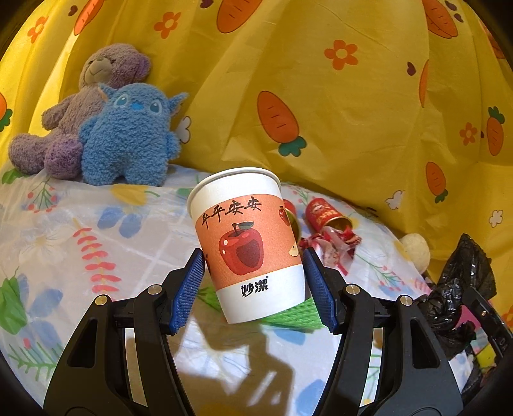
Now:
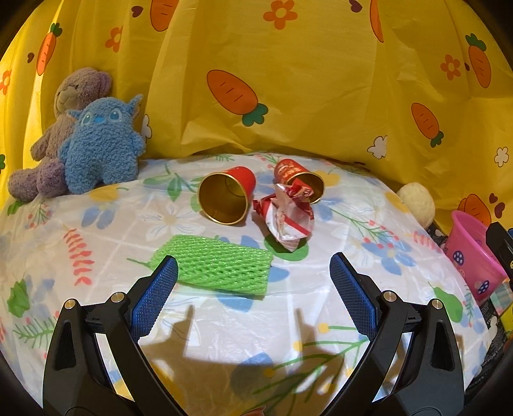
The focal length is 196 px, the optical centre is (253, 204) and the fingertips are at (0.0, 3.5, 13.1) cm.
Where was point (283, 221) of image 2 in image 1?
[333, 263]
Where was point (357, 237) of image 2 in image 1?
[375, 280]
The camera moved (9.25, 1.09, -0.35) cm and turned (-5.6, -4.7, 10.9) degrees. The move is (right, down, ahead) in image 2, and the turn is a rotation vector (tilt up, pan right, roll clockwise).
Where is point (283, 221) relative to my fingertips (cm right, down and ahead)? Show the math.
Same point in image 1: (333, 263)
Lens distortion: too large to triangulate
Depth: about 21.7 cm
Right of the camera = (x - centre x) * depth / focal length = (283 - 253) * 21.7 / 196 = 3.3 cm
Down from the camera = (y - centre y) * depth / focal length = (221 - 204) * 21.7 / 196 = 1.9 cm
Offset = (right, down, depth) - fingertips = (3.3, 1.9, 21.7) - (0.0, 3.5, 13.1) = (3.3, -1.6, 8.6) cm
Would closing now pinch that exact spot? no
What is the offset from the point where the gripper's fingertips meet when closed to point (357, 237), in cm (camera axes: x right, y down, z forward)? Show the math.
Same point in image 1: (375, 280)
Lens distortion: too large to triangulate
Depth: about 26.7 cm
Right of the camera: about 16.0 cm
Down from the camera: about 5.2 cm
Offset = (right, down, depth) - fingertips = (16.0, 5.2, 26.7) - (0.0, 3.5, 13.1) = (16.0, 1.7, 13.6) cm
Would closing now pinch that exact spot? no
